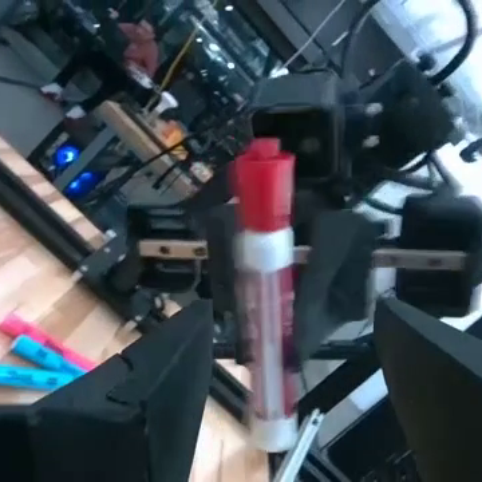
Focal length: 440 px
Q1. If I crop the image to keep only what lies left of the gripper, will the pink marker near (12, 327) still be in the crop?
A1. Yes.

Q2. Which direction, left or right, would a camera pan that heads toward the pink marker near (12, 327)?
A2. Left.

